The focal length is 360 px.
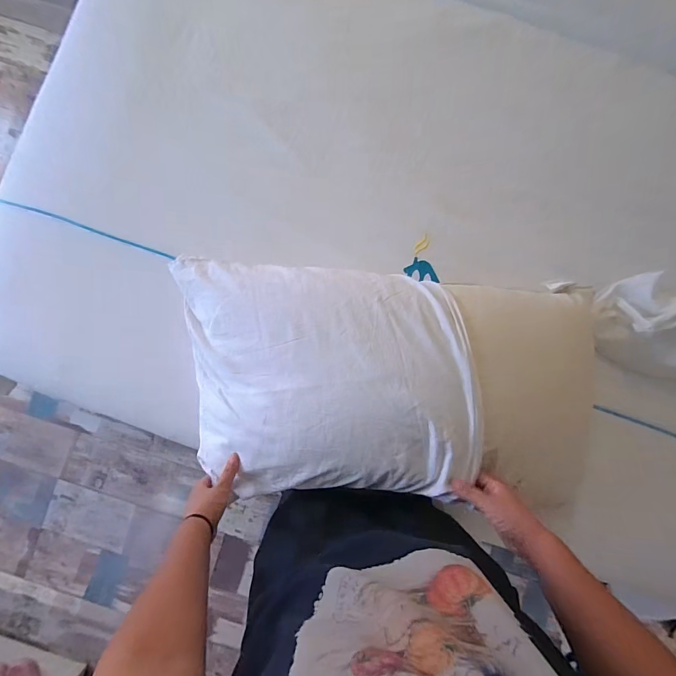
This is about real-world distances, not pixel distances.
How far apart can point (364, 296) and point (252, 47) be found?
62.7 centimetres

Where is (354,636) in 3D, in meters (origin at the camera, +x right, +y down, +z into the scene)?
(0.012, 0.217, 0.265)

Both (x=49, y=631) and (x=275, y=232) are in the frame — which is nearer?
(x=275, y=232)

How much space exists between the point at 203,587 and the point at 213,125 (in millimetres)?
823

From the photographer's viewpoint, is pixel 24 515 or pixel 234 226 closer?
pixel 234 226

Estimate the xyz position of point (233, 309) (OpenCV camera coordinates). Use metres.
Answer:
(-0.174, -0.048, 0.605)

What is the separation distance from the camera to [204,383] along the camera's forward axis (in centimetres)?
64.6

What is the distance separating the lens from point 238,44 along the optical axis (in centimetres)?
78.0

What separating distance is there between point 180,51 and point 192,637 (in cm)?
101.7

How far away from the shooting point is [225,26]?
2.593 feet

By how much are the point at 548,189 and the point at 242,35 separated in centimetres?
76.0

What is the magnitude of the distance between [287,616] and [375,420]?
26.3cm

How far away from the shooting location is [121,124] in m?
0.74

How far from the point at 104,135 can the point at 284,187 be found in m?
0.37

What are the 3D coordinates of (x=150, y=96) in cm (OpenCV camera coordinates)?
(-39.2, -50.3, 76.1)

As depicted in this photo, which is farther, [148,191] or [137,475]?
[137,475]

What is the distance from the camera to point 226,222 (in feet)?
2.71

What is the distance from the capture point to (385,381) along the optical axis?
1.765ft

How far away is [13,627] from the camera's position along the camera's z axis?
106.3 cm

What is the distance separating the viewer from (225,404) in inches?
23.74

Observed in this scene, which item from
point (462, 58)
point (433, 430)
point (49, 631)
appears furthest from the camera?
point (49, 631)

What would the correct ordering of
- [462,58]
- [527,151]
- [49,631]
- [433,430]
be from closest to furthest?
[433,430] → [462,58] → [527,151] → [49,631]

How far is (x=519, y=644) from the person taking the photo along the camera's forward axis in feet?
0.80
